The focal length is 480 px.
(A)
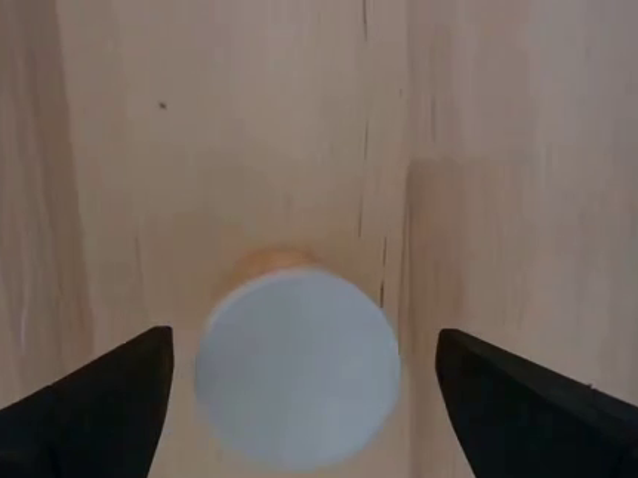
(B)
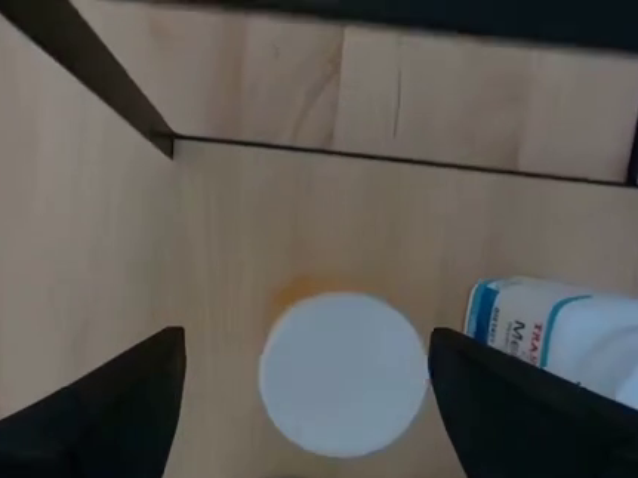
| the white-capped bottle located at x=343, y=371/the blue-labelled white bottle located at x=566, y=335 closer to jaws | the white-capped bottle |
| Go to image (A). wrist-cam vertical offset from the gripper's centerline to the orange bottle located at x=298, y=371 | down: 0.004 metres |
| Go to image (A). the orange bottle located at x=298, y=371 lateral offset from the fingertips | left: 0.004 metres |
